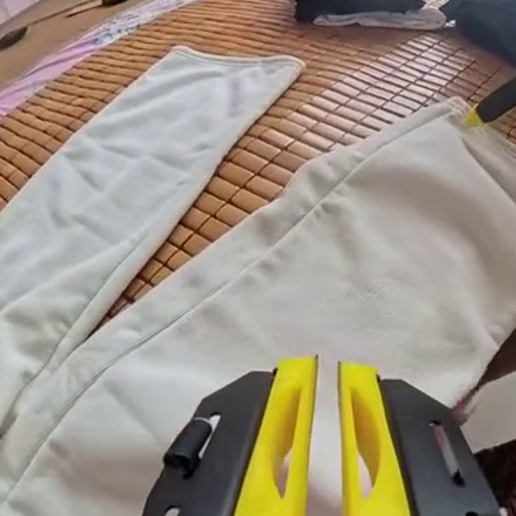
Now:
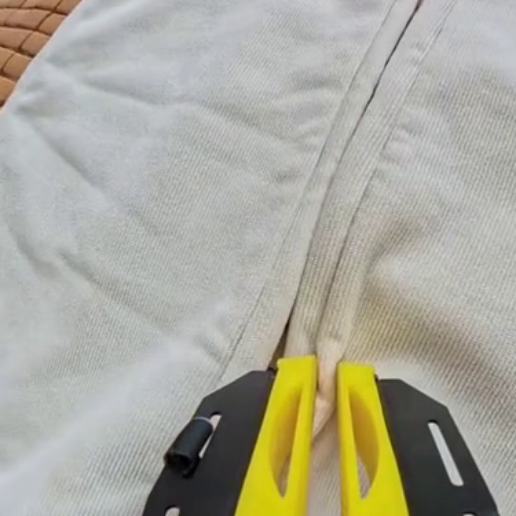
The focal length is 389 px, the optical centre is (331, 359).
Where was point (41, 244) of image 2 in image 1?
[64, 210]
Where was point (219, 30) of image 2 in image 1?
[169, 126]
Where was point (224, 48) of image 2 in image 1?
[169, 134]
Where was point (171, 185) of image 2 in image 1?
[131, 186]
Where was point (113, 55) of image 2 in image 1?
[117, 135]
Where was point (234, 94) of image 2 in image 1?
[168, 152]
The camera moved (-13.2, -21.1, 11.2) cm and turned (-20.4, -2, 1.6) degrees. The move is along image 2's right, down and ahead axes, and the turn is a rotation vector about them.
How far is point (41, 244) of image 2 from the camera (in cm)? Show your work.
In image 1: (64, 210)
Lens distortion: too large to triangulate
Depth by eye ≈ 18.1 cm
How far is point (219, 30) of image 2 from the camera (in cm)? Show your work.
In image 1: (169, 126)
Lens distortion: too large to triangulate
Depth by eye ≈ 18.2 cm
